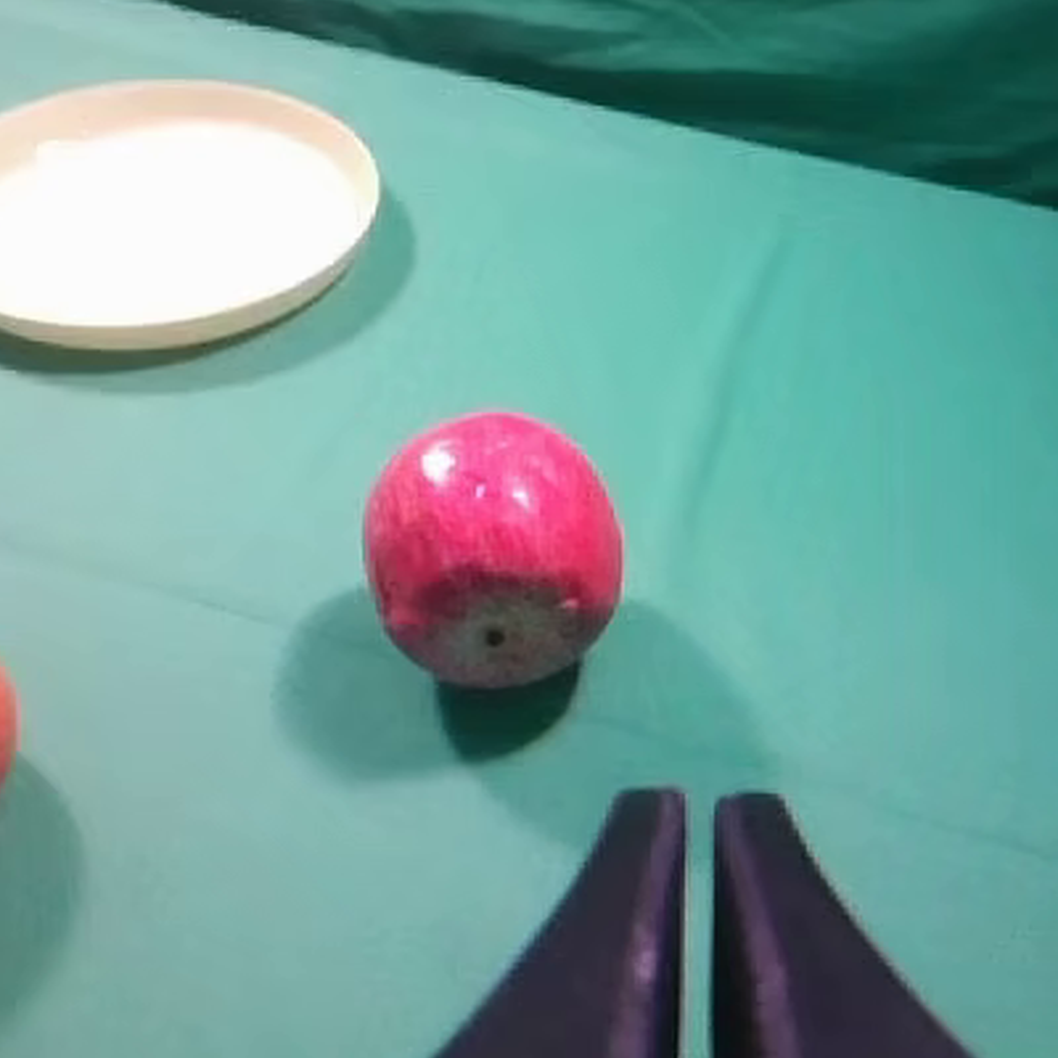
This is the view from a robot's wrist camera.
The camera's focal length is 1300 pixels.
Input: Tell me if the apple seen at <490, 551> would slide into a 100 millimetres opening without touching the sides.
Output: Yep
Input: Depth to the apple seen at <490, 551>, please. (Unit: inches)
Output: Roughly 14.1 inches.
